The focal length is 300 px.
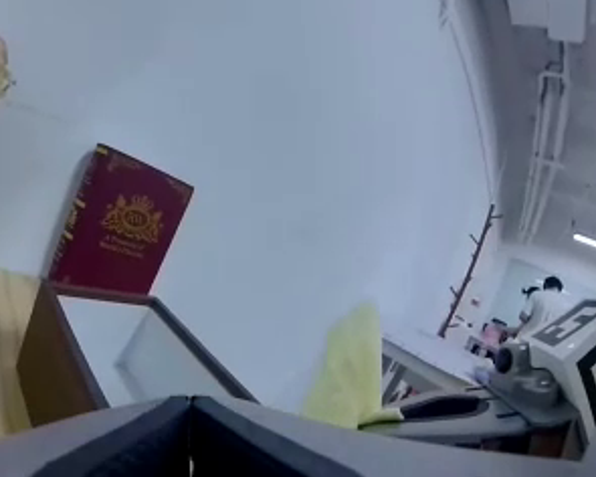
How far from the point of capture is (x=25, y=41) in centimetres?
24.2

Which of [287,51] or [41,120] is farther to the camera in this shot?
[287,51]

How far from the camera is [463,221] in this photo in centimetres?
206.9

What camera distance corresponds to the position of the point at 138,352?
27.1 cm

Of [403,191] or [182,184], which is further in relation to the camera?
[403,191]

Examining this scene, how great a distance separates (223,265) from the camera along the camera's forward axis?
599mm

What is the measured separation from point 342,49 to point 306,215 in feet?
1.346

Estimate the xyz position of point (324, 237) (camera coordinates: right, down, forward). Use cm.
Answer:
(7.0, -0.3, 83.9)

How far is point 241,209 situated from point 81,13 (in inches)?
16.91

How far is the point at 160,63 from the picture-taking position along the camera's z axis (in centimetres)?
39.3

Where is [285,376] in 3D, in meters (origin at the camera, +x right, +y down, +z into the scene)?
(-0.021, 0.439, 0.938)

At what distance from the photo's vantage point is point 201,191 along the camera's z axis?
20.13 inches

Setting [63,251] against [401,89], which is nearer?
[63,251]

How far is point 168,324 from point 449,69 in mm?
1531

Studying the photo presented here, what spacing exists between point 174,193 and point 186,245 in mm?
120

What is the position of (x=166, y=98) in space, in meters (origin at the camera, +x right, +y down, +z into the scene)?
(-0.189, -0.223, 0.417)

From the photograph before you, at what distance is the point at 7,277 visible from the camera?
281mm

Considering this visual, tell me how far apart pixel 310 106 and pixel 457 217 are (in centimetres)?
155.3

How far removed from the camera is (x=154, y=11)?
0.360 meters

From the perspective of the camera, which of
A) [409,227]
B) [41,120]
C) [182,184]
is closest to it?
[41,120]

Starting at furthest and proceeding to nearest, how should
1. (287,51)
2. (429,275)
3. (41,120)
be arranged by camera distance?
(429,275) → (287,51) → (41,120)

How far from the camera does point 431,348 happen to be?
1347 mm

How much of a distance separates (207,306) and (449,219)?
1566mm
